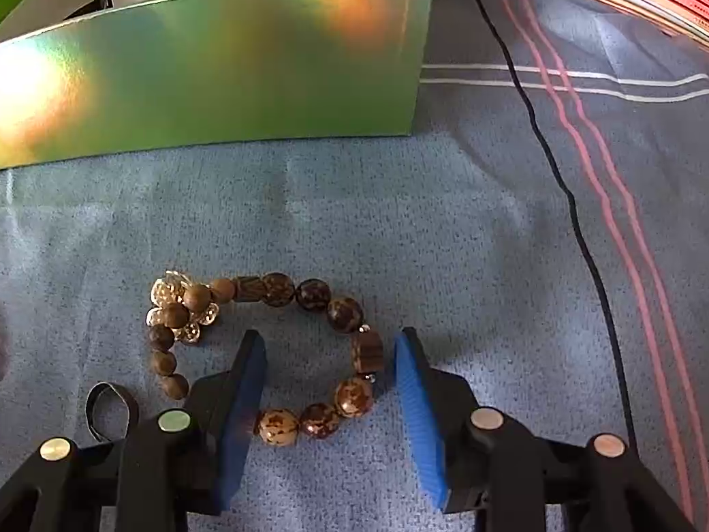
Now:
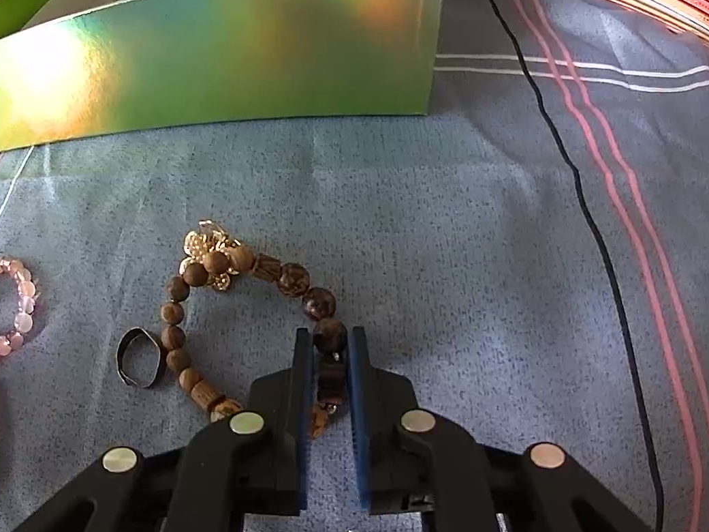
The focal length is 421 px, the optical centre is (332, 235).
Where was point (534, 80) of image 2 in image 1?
[525, 92]
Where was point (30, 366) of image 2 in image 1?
[1, 416]
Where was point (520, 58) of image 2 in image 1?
[511, 67]
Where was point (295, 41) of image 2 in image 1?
[265, 59]
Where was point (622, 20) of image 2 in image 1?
[616, 23]
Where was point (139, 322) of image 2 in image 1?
[107, 374]
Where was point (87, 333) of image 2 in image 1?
[55, 383]
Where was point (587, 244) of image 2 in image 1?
[582, 279]
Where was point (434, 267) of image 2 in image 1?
[418, 312]
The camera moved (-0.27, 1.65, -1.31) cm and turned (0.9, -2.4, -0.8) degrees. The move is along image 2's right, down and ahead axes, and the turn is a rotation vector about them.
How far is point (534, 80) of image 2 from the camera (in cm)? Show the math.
Same point in image 1: (525, 92)
Lens distortion: too large to triangulate
Depth ≈ 20.6 cm
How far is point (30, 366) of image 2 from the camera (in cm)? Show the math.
Same point in image 1: (1, 416)
Lens distortion: too large to triangulate
Depth ≈ 12.7 cm
